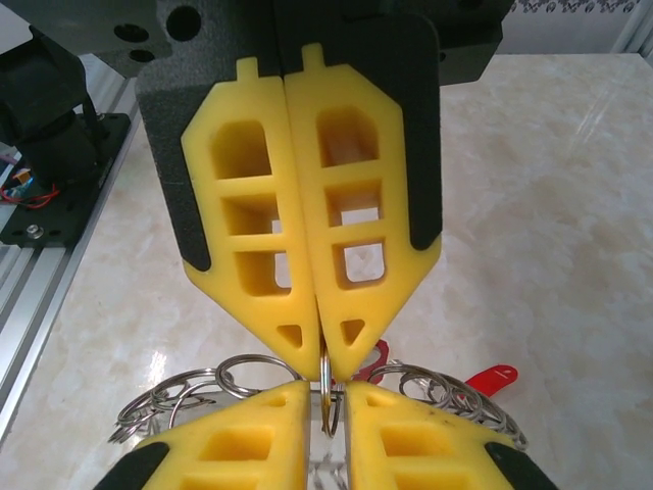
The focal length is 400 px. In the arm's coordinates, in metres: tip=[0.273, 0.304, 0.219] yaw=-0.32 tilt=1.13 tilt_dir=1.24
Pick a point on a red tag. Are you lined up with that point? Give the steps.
Red tag: pixel (495, 378)
Spot straight below the gripper: (329, 401)
Gap right in the picture ≈ 0.126 m
Gap up in the picture ≈ 0.080 m
Picture right, in the arm's axes = (cos(yaw), sin(yaw)) = (cos(-0.32), sin(-0.32)) = (0.949, -0.315)
Picture up, in the arm's axes = (-sin(yaw), cos(yaw)) = (0.315, 0.949)
Move = gap right × picture right + gap up × picture up = 0.126 × (0.949, -0.315) + 0.080 × (0.315, 0.949) = (0.145, 0.036) m
Goal = tip + move = (0.273, 0.304) + (0.145, 0.036) = (0.418, 0.340) m
Length of the move = √(0.145² + 0.036²) = 0.149 m
Lined up (within 0.02 m)? 0.149 ≥ 0.02, so no
